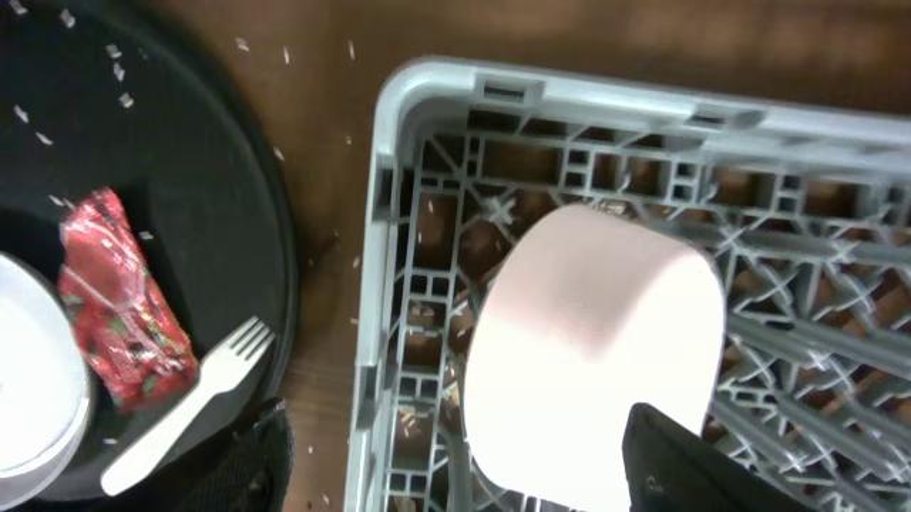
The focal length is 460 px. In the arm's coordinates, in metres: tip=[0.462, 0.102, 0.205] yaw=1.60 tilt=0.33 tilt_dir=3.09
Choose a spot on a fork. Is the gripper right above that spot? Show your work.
Fork: pixel (229, 361)
Where the gripper would land: (444, 279)
Offset right in the image ~ -0.139 m
Offset up in the image ~ -0.056 m
Image right, in the arm's axes = (cos(yaw), sin(yaw)) = (cos(1.60), sin(1.60)) = (-0.029, 1.000)
Image up, in the arm's axes = (-sin(yaw), cos(yaw)) = (-1.000, -0.029)
Move = offset right * image right + offset up * image up = -0.139 * (-0.029, 1.000) + (-0.056) * (-1.000, -0.029) = (0.060, -0.137) m
Target = tip + move = (0.462, 0.102) + (0.060, -0.137) = (0.522, -0.035) m
Length of the move = sqrt(0.060**2 + (-0.137)**2) = 0.150 m
Lined up (within 0.02 m)? 0.150 >= 0.02, so no
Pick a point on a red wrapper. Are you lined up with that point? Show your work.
Red wrapper: pixel (131, 336)
Where the gripper would land: (444, 279)
Offset right in the image ~ -0.199 m
Offset up in the image ~ -0.038 m
Image right, in the arm's axes = (cos(yaw), sin(yaw)) = (cos(1.60), sin(1.60)) = (-0.029, 1.000)
Image up, in the arm's axes = (-sin(yaw), cos(yaw)) = (-1.000, -0.029)
Move = offset right * image right + offset up * image up = -0.199 * (-0.029, 1.000) + (-0.038) * (-1.000, -0.029) = (0.044, -0.198) m
Target = tip + move = (0.462, 0.102) + (0.044, -0.198) = (0.506, -0.096) m
Length of the move = sqrt(0.044**2 + (-0.198)**2) = 0.203 m
Lined up (within 0.02 m)? 0.203 >= 0.02, so no
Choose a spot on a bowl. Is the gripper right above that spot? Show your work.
Bowl: pixel (46, 379)
Where the gripper would land: (444, 279)
Offset right in the image ~ -0.265 m
Offset up in the image ~ -0.071 m
Image right, in the arm's axes = (cos(yaw), sin(yaw)) = (cos(1.60), sin(1.60)) = (-0.029, 1.000)
Image up, in the arm's axes = (-sin(yaw), cos(yaw)) = (-1.000, -0.029)
Move = offset right * image right + offset up * image up = -0.265 * (-0.029, 1.000) + (-0.071) * (-1.000, -0.029) = (0.079, -0.263) m
Target = tip + move = (0.462, 0.102) + (0.079, -0.263) = (0.541, -0.161) m
Length of the move = sqrt(0.079**2 + (-0.263)**2) = 0.275 m
Lined up (within 0.02 m)? 0.275 >= 0.02, so no
